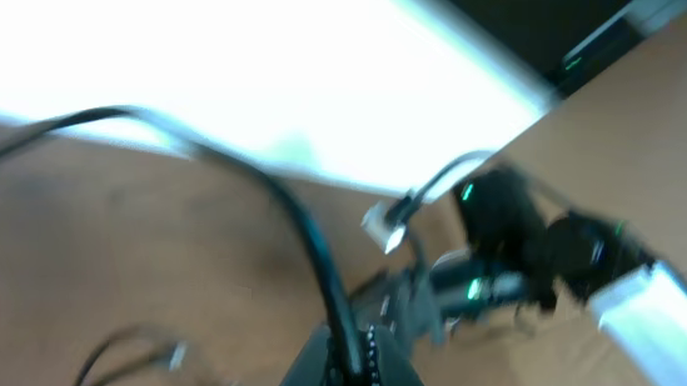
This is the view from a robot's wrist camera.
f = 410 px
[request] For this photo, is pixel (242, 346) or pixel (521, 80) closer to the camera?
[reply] pixel (242, 346)
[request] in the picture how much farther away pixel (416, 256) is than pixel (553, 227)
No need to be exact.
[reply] approximately 555 mm
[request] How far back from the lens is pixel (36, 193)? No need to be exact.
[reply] approximately 472 mm
